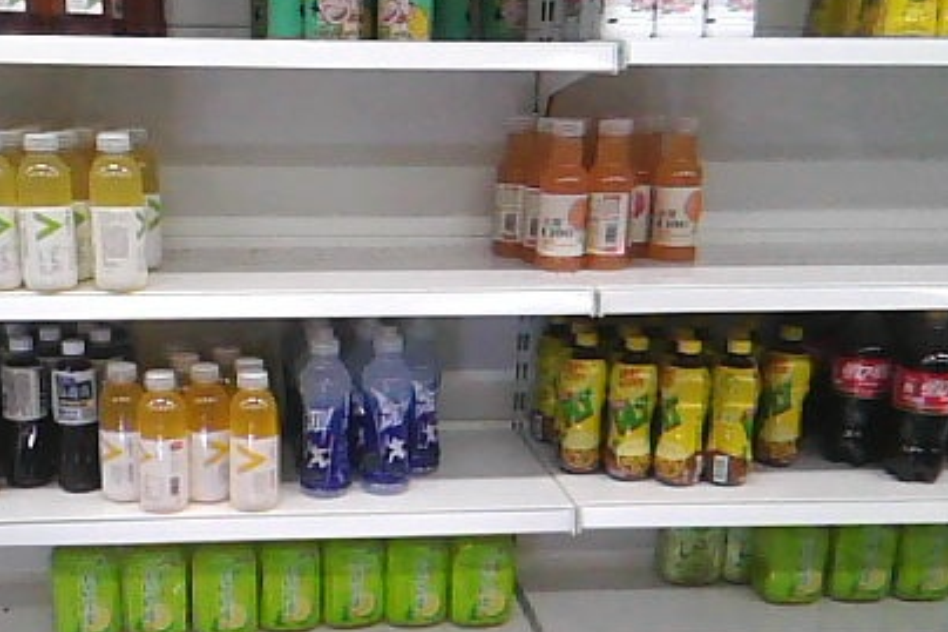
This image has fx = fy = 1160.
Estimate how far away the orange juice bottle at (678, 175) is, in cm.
162.2
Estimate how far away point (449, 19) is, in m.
1.540
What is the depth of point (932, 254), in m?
1.689
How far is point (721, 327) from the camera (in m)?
1.674
